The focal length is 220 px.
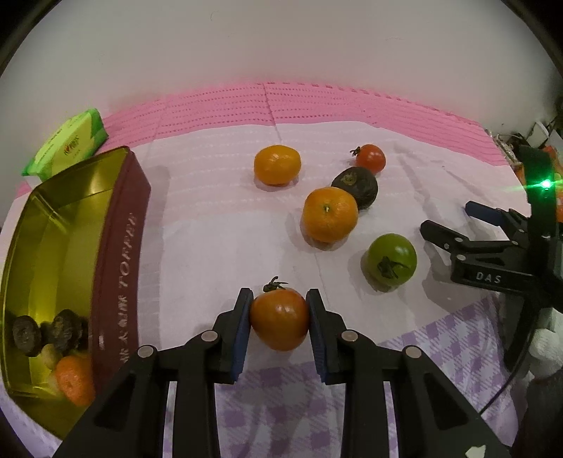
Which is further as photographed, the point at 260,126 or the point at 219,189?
the point at 260,126

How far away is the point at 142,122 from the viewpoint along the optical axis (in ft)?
0.805

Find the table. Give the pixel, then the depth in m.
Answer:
[218, 218], 0.168 m

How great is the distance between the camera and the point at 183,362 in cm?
6.0

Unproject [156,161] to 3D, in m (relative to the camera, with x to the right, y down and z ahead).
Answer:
(-0.138, -0.087, 0.200)

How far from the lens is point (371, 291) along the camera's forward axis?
0.146 meters

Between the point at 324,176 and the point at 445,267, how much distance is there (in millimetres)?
146

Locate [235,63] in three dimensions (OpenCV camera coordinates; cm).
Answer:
(-7.4, -28.9, 26.3)

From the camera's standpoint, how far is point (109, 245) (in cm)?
10.5

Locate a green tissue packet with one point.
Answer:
(67,141)

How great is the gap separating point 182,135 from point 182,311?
206 millimetres

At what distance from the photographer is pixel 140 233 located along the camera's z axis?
0.151 metres

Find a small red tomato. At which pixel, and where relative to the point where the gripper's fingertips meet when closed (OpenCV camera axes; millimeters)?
[370,159], offset (88, -113, 58)

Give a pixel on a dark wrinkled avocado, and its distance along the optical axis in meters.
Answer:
(355,183), 0.162 meters

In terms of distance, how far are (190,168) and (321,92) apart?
25.8cm

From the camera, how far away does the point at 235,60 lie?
25.7cm

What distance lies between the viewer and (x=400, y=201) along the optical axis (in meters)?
0.190

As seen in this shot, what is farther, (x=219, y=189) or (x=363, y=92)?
(x=363, y=92)

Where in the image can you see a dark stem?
(271, 286)

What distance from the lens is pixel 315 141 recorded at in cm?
22.4

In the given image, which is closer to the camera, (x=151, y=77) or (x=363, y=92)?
(x=151, y=77)

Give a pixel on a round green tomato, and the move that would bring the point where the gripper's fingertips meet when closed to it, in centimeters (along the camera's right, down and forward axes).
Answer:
(391,259), offset (7.2, -2.2, -0.4)

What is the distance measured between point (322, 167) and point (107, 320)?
8.50 inches
